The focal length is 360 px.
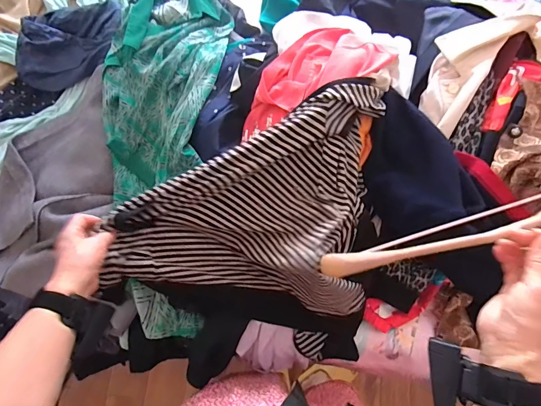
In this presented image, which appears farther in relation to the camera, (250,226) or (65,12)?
(65,12)

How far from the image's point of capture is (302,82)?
0.65 m

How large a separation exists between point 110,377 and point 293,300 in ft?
2.69

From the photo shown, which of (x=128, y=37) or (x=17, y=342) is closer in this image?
(x=17, y=342)

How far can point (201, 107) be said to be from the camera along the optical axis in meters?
0.66

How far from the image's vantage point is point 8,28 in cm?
82.9

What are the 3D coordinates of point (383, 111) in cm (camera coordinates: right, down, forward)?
(19.9, -16.3, 64.3)

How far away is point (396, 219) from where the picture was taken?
646mm

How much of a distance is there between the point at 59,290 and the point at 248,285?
1.048 ft

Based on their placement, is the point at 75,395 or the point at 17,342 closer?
the point at 17,342

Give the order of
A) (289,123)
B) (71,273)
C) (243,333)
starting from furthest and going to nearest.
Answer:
(243,333) > (289,123) > (71,273)

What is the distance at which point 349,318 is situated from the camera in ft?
2.21

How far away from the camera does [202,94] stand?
0.67 meters

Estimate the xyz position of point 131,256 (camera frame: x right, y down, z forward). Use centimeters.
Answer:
(-20.0, 7.7, 52.1)

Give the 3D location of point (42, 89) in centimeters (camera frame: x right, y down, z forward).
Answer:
(-50.7, -25.2, 80.8)

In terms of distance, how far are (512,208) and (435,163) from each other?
0.426 feet

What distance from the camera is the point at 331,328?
26.93 inches

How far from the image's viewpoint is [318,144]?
23.55 inches

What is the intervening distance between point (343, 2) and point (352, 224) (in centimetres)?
52.2

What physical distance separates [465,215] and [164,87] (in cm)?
57.2

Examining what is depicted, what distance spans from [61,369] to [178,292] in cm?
31.1

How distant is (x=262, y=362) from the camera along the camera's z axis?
709 millimetres

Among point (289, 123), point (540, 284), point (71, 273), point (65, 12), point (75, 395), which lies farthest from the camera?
point (75, 395)
